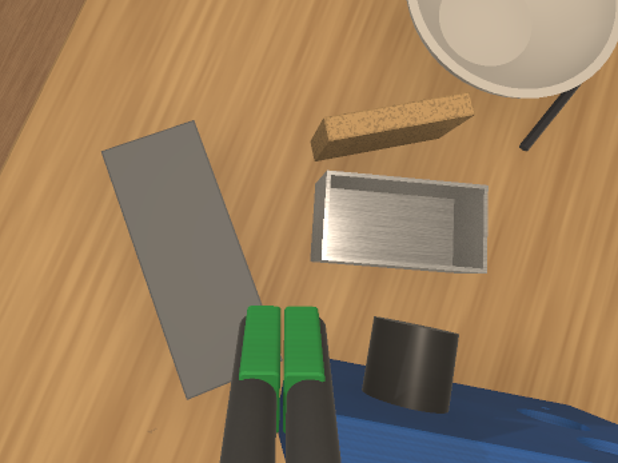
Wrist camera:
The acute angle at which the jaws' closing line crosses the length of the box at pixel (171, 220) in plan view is 68°.
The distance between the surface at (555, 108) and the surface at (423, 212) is 0.092 meters.
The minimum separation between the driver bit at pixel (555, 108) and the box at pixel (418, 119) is 0.043 meters.
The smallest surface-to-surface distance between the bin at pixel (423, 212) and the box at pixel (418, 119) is 0.011 meters.
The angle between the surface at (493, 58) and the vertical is 89°.
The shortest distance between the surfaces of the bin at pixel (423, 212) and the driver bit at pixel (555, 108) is 0.044 meters.
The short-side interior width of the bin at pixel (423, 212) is 0.036 meters.
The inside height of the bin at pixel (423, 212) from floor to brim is 0.032 meters.
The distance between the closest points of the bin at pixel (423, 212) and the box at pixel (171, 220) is 0.030 meters.
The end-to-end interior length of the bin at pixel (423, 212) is 0.070 meters.
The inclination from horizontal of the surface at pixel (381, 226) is 0°.
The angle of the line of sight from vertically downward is 9°.
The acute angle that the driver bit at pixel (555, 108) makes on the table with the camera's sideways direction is 49°.
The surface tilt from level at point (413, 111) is 0°.
